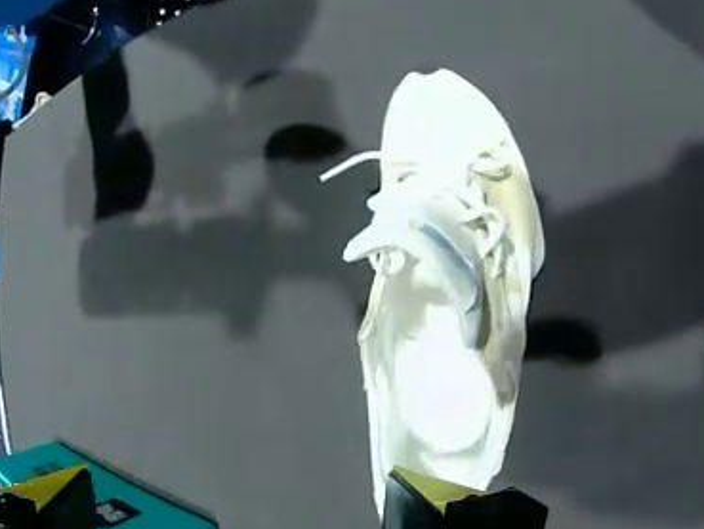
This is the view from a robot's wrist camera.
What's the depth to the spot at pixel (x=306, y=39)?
Somewhere near 33.9 centimeters.
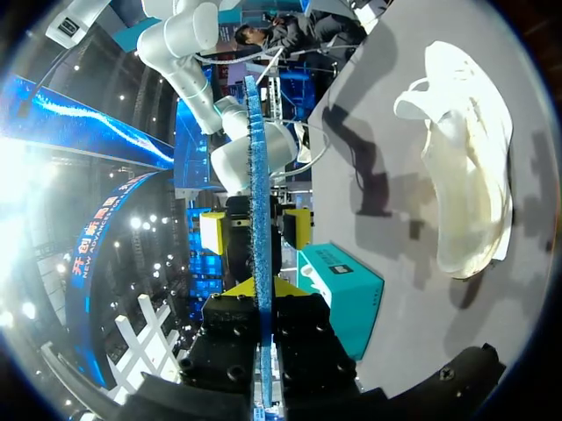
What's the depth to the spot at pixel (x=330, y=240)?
Somewhere near 72.4 centimeters.
